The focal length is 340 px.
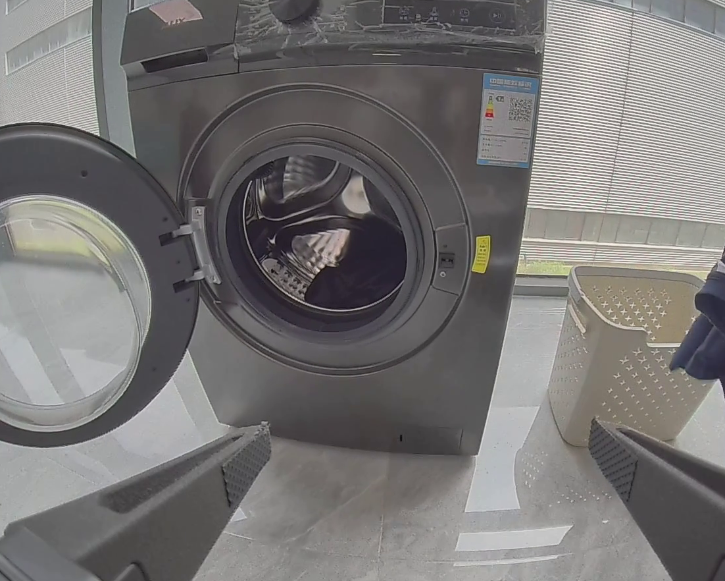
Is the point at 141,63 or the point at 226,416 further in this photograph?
the point at 226,416

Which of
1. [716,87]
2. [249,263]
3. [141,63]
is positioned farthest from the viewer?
[716,87]

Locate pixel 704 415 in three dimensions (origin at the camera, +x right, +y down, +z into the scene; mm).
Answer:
(881, 366, 604)

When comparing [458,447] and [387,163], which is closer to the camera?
[387,163]

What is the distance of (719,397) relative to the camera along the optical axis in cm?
63.5

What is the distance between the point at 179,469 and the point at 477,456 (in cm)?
73.1

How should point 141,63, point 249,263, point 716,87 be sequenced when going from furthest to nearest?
point 716,87 → point 249,263 → point 141,63

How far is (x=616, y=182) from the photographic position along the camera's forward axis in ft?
3.30

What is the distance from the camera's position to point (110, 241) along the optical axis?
40.4 cm

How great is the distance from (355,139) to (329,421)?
52.3 centimetres

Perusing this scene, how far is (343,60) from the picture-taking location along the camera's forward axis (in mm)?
346

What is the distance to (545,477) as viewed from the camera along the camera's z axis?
596 mm

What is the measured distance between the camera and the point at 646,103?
83.6 cm

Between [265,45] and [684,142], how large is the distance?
1.45m

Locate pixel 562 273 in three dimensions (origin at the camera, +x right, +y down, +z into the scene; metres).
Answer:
(0.802, -0.060, 1.227)

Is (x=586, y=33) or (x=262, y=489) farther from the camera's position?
(x=586, y=33)

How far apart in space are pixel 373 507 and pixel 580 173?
47.52 inches

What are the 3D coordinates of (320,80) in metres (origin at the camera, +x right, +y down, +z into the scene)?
(-0.057, -0.247, 0.365)

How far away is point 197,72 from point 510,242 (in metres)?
0.48

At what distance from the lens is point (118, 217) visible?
0.41 metres

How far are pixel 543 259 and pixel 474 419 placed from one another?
878 millimetres

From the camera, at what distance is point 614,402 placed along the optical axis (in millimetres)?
550

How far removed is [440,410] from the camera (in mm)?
597
